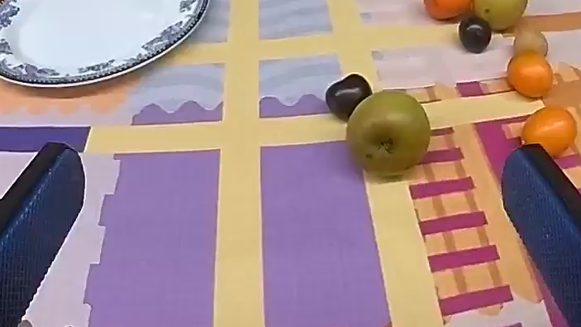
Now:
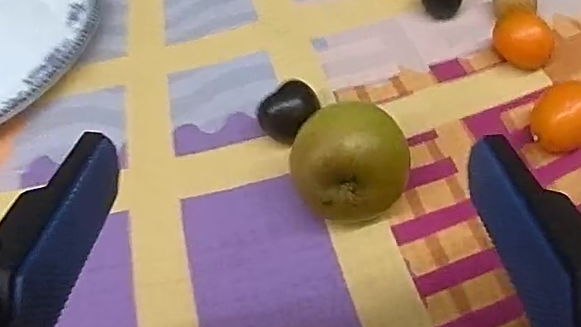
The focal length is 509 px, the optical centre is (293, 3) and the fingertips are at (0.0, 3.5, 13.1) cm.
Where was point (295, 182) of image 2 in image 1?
[347, 145]
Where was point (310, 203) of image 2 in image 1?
[355, 159]
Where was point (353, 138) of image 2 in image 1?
[394, 114]
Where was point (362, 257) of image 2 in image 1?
[385, 202]
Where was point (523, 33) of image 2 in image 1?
[529, 70]
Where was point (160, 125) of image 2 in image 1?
[250, 95]
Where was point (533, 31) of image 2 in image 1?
[537, 69]
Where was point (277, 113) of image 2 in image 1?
[340, 95]
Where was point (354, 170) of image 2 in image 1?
[391, 134]
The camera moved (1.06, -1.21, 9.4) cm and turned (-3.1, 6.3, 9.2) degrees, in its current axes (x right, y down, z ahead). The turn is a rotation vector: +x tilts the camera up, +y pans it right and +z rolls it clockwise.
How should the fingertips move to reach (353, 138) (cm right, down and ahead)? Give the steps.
Match in image 1: (394, 114)
Lens distortion: small
Corrected for the turn = (394, 114) rotated by (3.1, -6.3, -9.2) degrees = (350, 71)
Parallax in y = 71 - 138 = -67 px
Pixels from centre = 71 - 3 = 68 px
Depth = (focal length · move down - pixels from centre · move ahead) / parallax = (509 · (-1.21) - 68 · 9.4) / (-67) = (-615.89 - 639.2) / (-67) = -1255.09 / (-67) = 18.7 cm
Right of the camera = (x - centre x) · depth / focal length = (353 - 293) · 18.7 / 509 = 2.2 cm
Down from the camera = (y - centre y) · depth / focal length = (138 - 3) · 18.7 / 509 = 5.0 cm
From the fingertips = (right, down, depth) - fingertips = (2.2, 5.0, 18.7) - (0.0, 3.5, 13.1) = (2.2, 1.5, 5.6) cm
Between the fingers? no
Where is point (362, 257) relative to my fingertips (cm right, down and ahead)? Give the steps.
Match in image 1: (385, 202)
Lens distortion: too large to triangulate
Depth by eye ≈ 18.5 cm
Right of the camera ≈ 2.8 cm
Down from the camera ≈ 10.2 cm
From the fingertips = (right, down, depth) - fingertips = (2.8, 10.2, 18.5) - (0.0, 3.5, 13.1) = (2.8, 6.7, 5.4) cm
Between the fingers? no
